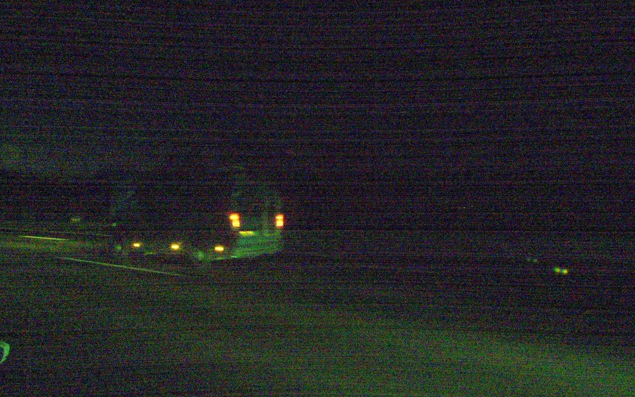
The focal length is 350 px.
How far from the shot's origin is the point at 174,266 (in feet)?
32.6

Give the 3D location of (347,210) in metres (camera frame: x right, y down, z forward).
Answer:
(1.75, 0.67, 19.98)

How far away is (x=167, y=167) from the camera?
1326 inches

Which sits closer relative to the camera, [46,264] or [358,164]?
[46,264]

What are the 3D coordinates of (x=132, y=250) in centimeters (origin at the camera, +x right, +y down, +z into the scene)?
(-592, 161, 1120)

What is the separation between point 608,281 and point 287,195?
769cm

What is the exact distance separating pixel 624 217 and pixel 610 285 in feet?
25.6

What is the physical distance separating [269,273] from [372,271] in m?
2.69

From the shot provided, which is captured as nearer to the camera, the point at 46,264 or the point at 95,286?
the point at 95,286

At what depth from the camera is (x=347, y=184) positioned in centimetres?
2188

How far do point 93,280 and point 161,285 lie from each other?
187cm

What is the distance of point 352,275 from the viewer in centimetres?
862

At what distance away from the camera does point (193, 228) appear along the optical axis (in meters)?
9.52

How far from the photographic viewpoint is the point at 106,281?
7746 mm

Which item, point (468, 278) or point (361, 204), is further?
point (361, 204)

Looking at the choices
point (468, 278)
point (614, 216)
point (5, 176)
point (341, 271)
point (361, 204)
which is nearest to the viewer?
point (468, 278)

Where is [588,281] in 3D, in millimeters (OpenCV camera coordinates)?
(6255, 1828, 7983)

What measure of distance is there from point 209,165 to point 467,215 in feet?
88.8

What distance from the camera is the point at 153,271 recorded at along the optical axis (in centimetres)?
890

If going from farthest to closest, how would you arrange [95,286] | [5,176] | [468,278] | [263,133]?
[5,176] > [263,133] > [468,278] > [95,286]

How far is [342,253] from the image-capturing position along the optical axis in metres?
13.3

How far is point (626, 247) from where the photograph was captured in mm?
9973

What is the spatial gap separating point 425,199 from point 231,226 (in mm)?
11628
